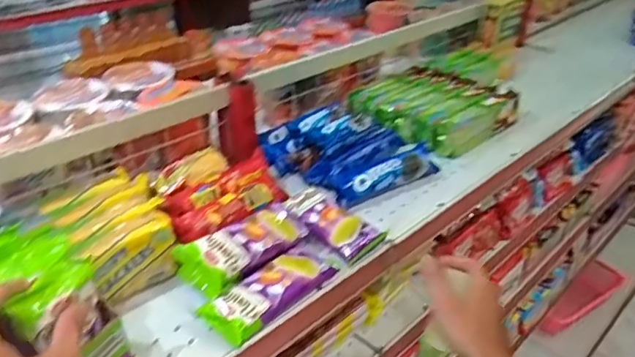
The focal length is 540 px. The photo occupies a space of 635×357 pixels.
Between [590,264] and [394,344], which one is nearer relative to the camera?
[394,344]

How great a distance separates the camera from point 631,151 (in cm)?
139.0

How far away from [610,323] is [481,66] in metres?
1.159

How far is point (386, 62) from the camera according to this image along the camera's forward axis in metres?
1.091

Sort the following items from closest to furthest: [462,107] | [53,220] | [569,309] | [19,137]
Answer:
[53,220], [19,137], [462,107], [569,309]

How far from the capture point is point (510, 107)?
2.946 ft

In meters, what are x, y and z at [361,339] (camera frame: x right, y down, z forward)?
(0.064, 0.237, 0.788)

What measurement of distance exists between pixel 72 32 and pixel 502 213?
148.8 centimetres

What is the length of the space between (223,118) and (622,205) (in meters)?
1.386

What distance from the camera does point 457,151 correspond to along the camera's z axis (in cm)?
83.2

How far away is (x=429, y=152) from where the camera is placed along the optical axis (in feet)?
2.681

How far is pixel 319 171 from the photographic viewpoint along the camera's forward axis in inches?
30.00

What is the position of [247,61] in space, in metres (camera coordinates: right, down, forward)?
(-0.120, -0.200, 0.920)

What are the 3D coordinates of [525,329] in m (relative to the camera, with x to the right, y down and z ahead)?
(0.527, 0.383, 1.360)

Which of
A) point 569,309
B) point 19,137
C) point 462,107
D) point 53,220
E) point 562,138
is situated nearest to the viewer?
point 53,220

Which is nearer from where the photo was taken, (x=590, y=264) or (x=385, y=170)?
(x=385, y=170)

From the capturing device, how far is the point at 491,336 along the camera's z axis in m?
0.540

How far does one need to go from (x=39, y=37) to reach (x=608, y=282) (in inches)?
78.66

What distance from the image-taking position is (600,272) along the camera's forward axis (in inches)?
68.67

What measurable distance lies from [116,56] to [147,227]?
1.424 m

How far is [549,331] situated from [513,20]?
1.039 m

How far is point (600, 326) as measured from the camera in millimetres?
1734

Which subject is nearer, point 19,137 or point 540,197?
point 19,137
